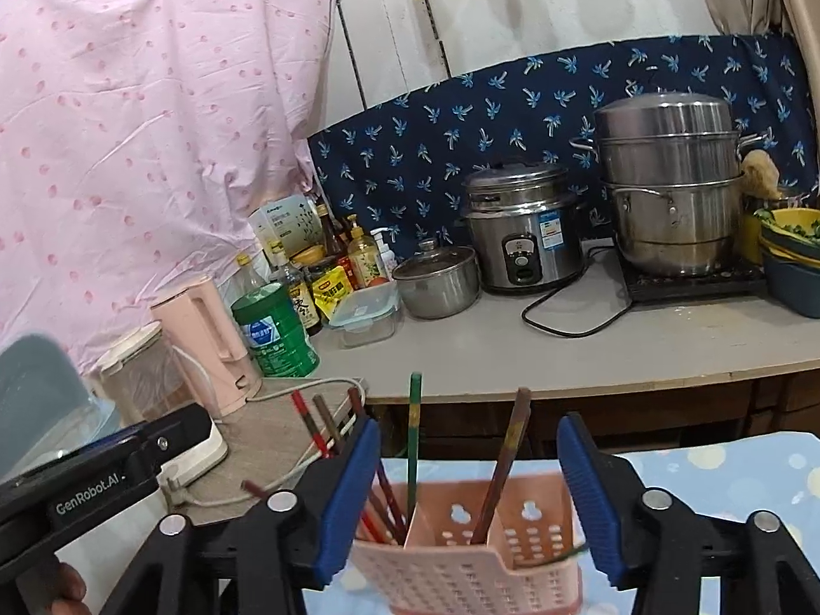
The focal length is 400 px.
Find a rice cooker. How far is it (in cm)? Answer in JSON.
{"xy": [520, 208], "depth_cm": 75.6}
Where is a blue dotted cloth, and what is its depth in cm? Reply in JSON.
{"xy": [746, 477], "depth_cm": 33.9}
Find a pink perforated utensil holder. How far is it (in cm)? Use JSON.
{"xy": [442, 581], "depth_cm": 25.3}
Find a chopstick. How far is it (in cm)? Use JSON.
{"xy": [520, 411], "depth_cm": 24.2}
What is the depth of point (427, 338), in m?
0.782
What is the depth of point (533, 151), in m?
0.940
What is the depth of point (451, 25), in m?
0.901
